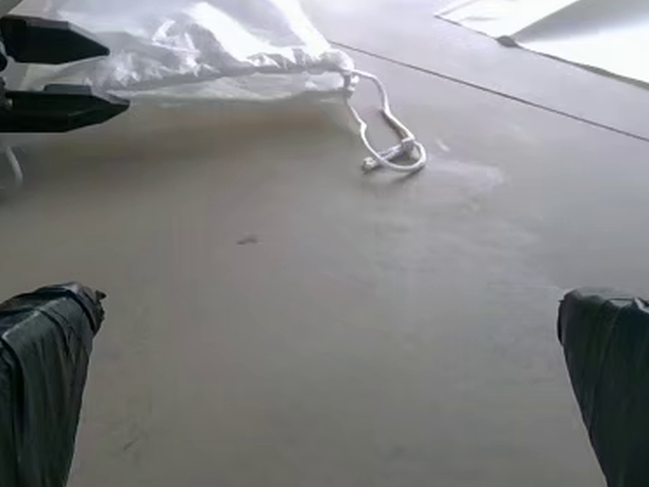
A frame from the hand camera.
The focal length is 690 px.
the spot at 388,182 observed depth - 337 mm.
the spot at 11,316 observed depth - 82 mm.
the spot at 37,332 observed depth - 80 mm.
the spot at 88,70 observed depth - 361 mm.
